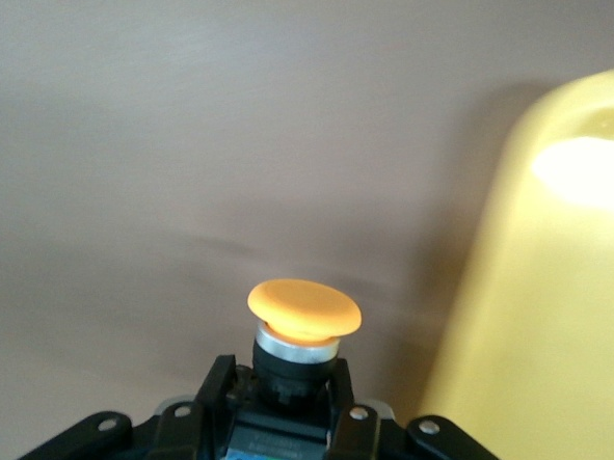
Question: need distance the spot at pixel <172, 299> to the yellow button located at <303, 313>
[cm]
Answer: Around 11.8 cm.

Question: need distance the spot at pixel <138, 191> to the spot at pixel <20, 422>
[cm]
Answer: Around 16.4 cm.

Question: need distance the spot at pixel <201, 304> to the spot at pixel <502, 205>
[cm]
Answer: Around 16.7 cm.

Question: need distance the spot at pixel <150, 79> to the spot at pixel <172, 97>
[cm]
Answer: Around 1.4 cm.

